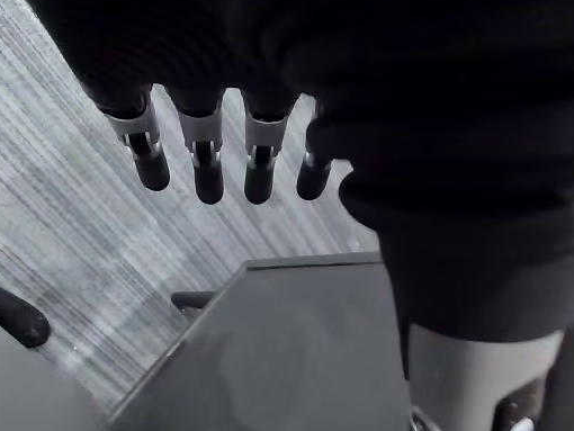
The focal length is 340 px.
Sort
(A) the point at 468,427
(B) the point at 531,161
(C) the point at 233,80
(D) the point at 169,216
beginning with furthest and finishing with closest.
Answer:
1. (D) the point at 169,216
2. (C) the point at 233,80
3. (A) the point at 468,427
4. (B) the point at 531,161

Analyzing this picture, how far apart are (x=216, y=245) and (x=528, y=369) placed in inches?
26.35

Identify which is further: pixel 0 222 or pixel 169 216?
pixel 169 216

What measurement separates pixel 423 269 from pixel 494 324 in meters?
0.015

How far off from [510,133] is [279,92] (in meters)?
0.084

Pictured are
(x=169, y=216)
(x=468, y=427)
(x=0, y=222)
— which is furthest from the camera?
(x=169, y=216)

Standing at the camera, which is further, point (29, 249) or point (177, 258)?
point (177, 258)

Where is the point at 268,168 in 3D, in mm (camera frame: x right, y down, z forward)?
(-10, -24, 180)

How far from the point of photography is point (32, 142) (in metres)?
0.523

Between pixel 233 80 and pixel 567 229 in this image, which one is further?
pixel 233 80

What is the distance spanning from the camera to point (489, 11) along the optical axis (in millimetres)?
43

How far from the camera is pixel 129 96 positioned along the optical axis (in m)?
0.110

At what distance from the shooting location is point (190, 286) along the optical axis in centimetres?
66.1

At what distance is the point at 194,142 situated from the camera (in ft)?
0.534

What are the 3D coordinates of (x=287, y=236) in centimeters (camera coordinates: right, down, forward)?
(0.2, 5.2, 81.8)

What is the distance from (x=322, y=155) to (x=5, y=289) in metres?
0.610

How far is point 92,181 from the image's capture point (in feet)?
1.871

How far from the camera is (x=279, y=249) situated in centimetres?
80.1

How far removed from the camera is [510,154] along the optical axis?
4.8cm

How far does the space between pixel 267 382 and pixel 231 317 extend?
12.8 centimetres

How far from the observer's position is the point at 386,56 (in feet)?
0.165

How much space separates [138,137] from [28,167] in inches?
19.63

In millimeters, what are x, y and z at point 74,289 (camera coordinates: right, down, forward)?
(-348, 122, 542)
